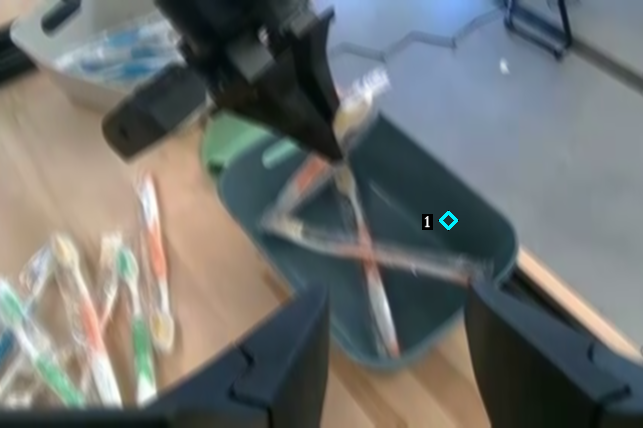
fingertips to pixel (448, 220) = 11 inches
